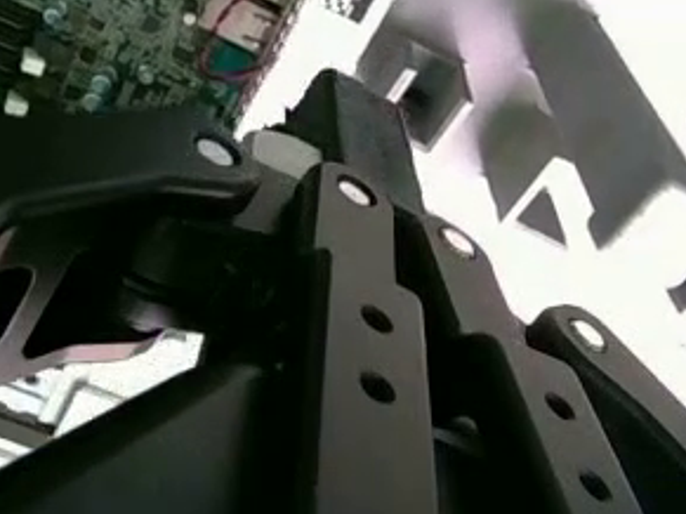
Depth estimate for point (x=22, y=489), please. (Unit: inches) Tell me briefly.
The camera sees point (x=22, y=489) at a depth of 2.6 inches.

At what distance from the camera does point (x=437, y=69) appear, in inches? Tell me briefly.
The scene depth at point (x=437, y=69) is 14.7 inches.

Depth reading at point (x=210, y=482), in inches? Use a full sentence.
Seen from the camera, point (x=210, y=482) lies at a depth of 2.9 inches.

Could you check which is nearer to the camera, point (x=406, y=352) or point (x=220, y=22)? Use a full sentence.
In the comparison between point (x=406, y=352) and point (x=220, y=22), the closer to the camera is point (x=406, y=352).

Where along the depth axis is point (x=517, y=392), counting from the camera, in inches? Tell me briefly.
Point (x=517, y=392) lies at roughly 3.7 inches from the camera.

